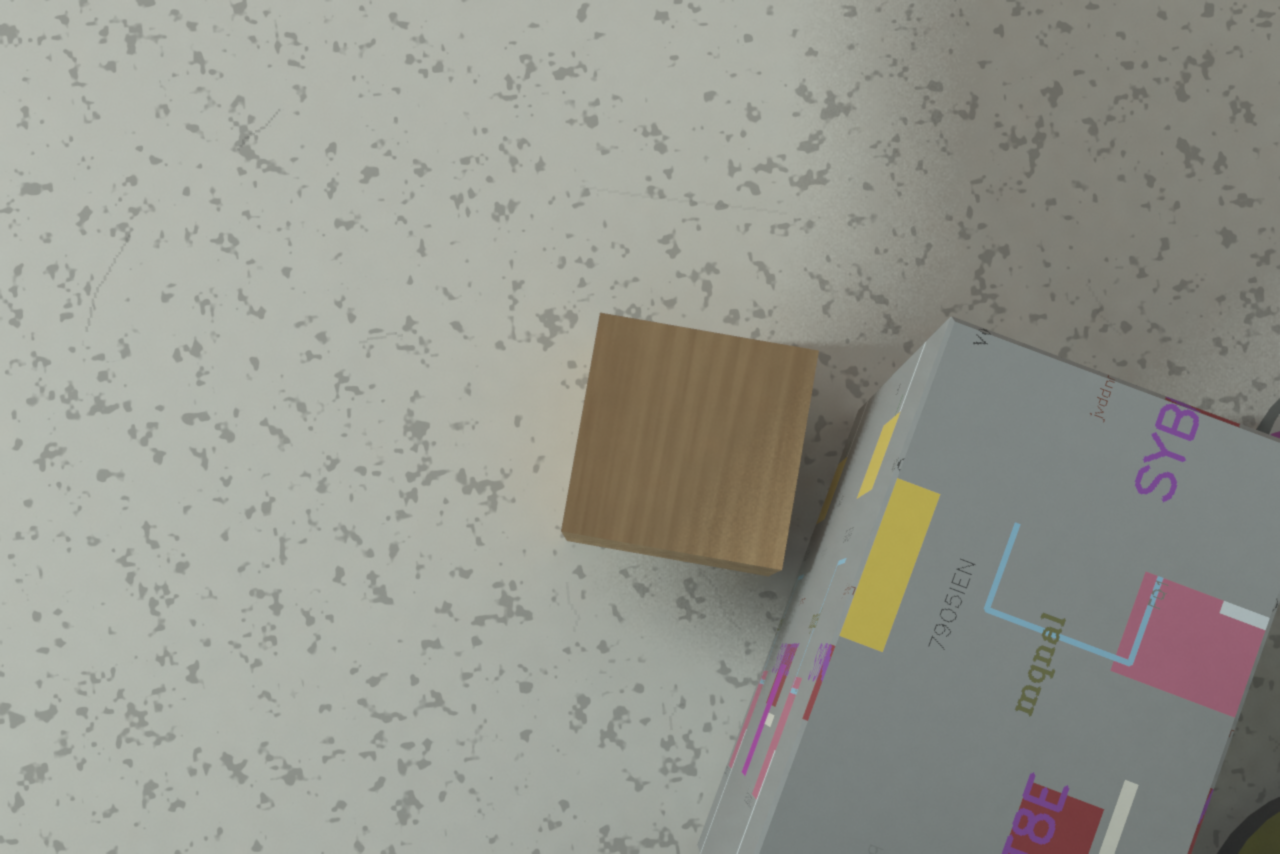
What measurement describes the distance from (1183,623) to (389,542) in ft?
0.690

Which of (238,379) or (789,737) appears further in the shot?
(238,379)

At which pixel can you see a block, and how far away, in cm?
(689,445), 47.6 cm

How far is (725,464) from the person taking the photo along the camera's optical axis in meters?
0.475

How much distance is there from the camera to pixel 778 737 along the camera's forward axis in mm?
400

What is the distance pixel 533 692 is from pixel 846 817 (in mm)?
164

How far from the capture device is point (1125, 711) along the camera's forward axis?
14.36 inches

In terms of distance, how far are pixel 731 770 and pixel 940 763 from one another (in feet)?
0.433

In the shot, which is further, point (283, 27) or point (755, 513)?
point (283, 27)

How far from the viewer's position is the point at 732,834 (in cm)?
42.1

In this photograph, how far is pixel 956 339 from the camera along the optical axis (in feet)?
1.215

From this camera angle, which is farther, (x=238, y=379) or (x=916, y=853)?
(x=238, y=379)

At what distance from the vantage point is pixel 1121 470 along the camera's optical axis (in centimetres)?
36.8

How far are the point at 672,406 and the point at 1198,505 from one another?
13.8 cm

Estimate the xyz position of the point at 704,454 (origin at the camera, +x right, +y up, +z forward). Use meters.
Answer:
(0.013, -0.006, 0.475)

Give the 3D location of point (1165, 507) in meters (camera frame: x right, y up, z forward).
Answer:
(0.084, -0.013, 0.368)

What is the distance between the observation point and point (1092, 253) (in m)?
0.527

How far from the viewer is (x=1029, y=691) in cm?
36.5
